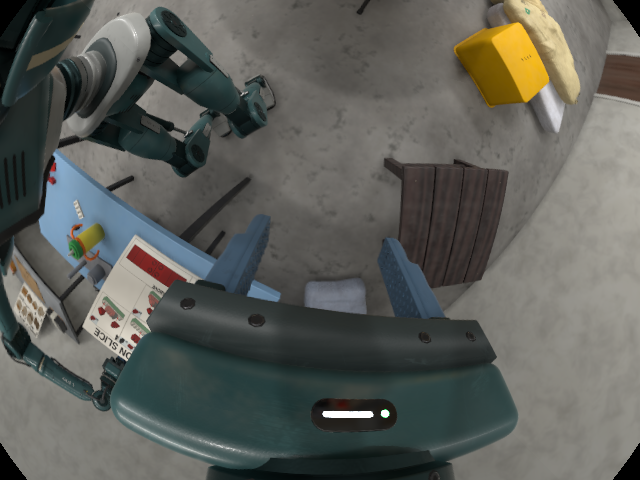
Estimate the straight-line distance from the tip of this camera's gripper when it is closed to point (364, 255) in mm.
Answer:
1294

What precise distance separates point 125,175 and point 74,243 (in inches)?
43.65

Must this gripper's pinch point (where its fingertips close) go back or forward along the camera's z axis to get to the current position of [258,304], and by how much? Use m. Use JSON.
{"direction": "back", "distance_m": 0.090}

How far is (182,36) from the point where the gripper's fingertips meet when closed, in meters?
0.50

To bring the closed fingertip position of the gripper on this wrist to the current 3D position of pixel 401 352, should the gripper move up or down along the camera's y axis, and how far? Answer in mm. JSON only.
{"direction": "down", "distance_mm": 32}

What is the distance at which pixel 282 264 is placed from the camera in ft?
4.77

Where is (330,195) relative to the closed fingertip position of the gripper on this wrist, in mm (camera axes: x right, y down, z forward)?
(53, -242, 1073)

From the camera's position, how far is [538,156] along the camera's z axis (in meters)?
1.01

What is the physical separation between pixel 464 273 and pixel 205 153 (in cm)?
128.4

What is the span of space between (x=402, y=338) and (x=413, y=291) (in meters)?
0.05

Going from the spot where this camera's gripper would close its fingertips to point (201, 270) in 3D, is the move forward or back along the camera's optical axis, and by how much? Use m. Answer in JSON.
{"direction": "forward", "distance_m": 0.387}

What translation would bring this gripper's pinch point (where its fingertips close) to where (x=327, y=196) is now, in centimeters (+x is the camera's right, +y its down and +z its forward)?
(3.6, -23.7, 107.6)

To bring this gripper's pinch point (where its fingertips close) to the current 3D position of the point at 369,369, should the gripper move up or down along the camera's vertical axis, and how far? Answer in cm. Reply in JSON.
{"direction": "down", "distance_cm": 3.4}

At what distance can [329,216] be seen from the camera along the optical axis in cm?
128.7

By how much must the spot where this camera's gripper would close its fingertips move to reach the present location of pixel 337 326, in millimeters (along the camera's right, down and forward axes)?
(0, 25, -92)

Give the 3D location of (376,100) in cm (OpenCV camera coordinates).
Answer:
(28.2, -69.7, 96.9)

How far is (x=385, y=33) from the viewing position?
2.555ft

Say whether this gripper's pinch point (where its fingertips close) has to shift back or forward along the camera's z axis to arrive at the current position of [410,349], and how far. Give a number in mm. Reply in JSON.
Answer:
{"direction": "back", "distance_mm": 96}

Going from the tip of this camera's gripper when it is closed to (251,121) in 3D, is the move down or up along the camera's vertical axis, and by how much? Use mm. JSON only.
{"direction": "up", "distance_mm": 355}

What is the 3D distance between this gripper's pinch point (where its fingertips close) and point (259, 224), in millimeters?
47
